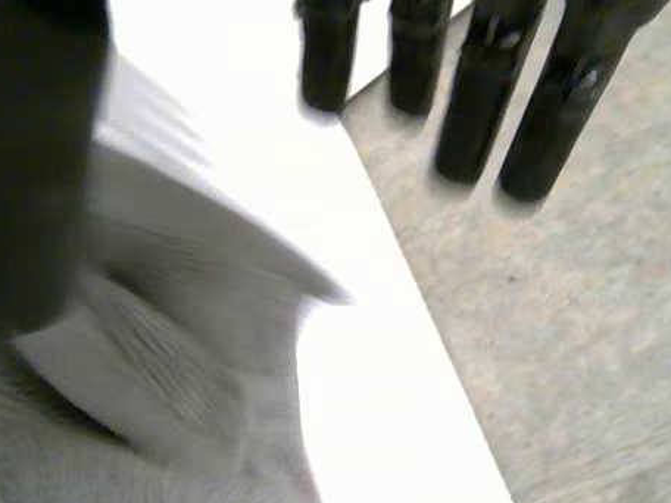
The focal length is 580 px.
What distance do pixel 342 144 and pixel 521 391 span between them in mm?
369

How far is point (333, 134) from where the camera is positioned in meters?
0.743

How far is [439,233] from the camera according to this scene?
0.699 m

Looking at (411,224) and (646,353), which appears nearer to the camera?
(646,353)

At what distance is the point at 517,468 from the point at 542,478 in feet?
0.081

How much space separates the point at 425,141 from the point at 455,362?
0.290 m

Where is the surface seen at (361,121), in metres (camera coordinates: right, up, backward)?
(0.036, 0.184, -0.832)

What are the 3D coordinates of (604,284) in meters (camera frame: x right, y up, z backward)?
(0.264, -0.033, -0.575)

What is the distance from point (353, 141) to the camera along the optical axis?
0.824 meters

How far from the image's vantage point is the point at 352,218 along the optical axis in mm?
649

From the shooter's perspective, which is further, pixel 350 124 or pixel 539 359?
pixel 350 124

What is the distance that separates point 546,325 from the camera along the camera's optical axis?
593mm

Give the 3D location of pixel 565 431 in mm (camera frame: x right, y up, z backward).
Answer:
(219, -172, -550)

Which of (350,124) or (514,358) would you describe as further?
(350,124)

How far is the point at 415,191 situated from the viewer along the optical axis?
73.8 cm

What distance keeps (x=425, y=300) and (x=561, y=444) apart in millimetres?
212

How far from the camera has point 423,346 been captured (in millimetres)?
600

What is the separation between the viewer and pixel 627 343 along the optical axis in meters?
0.546

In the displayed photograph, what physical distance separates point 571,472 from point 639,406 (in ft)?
0.284

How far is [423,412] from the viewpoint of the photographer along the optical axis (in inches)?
20.33

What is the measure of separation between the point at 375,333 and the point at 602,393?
0.726ft
